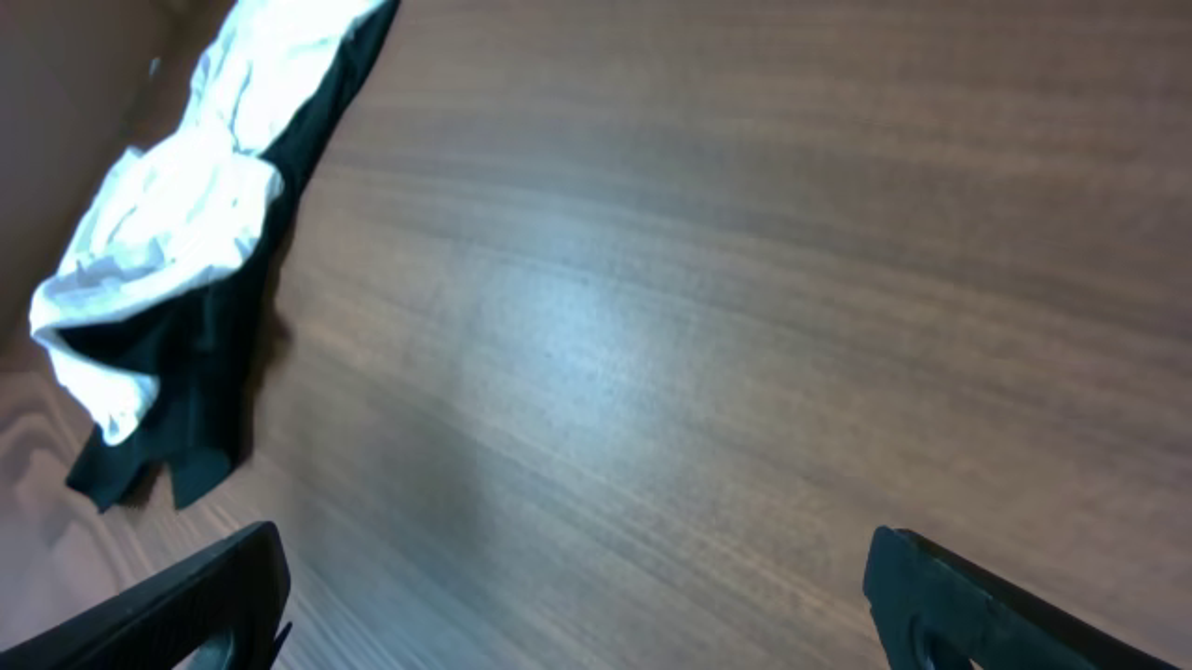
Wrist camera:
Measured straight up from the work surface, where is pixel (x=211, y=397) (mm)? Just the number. 26
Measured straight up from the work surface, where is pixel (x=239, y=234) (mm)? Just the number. 29
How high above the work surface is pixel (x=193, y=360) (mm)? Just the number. 41
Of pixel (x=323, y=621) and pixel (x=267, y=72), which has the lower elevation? pixel (x=323, y=621)
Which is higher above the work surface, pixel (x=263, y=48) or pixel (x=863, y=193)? pixel (x=263, y=48)
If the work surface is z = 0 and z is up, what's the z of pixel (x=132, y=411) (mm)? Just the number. 32
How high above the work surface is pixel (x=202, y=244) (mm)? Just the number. 38
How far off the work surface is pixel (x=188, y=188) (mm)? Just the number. 39
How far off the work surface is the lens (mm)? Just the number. 274
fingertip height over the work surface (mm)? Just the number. 185
